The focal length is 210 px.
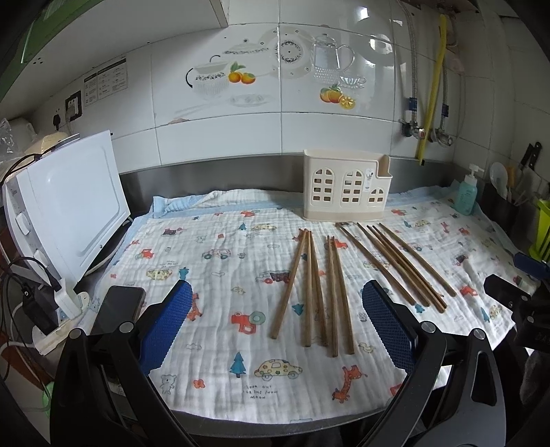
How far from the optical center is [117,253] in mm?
351

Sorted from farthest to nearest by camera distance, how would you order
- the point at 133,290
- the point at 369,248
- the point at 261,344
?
the point at 369,248 > the point at 133,290 > the point at 261,344

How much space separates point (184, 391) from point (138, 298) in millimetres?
162

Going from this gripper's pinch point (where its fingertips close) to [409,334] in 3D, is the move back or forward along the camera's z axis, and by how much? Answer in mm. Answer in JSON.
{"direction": "back", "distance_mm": 70}

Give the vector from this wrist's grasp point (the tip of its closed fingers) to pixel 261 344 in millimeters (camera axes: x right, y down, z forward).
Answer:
(-18, 108, 89)

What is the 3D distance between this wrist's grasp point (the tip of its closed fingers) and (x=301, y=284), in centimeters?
18.5

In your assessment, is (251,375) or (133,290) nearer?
(251,375)

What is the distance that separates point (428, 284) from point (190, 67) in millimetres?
667

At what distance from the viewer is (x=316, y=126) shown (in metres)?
0.498

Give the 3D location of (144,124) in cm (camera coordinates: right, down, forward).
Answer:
(-35.0, -25.7, 43.5)

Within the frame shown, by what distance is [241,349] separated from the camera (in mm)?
212

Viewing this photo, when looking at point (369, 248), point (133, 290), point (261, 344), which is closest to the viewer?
point (261, 344)

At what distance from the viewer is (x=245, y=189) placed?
53.9cm

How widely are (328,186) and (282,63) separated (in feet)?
1.056

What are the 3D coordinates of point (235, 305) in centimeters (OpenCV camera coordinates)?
(-5.7, 11.3, 26.9)

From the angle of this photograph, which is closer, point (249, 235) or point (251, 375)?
point (251, 375)

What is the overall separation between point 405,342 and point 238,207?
0.473 m

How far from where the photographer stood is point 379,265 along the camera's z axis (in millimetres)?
320

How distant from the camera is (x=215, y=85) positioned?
41.7cm

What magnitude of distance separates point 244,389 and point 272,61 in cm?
60.6

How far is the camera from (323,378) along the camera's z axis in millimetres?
177

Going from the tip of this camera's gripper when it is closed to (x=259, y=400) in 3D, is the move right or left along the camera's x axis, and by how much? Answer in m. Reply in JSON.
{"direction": "left", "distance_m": 0.019}

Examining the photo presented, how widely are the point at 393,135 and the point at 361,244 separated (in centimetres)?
38.2

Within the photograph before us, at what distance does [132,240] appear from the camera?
0.391 metres

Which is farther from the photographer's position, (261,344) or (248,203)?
(248,203)

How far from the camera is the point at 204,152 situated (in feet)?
1.649

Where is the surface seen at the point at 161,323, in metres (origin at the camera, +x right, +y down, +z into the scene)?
(-0.049, 0.043, 0.072)
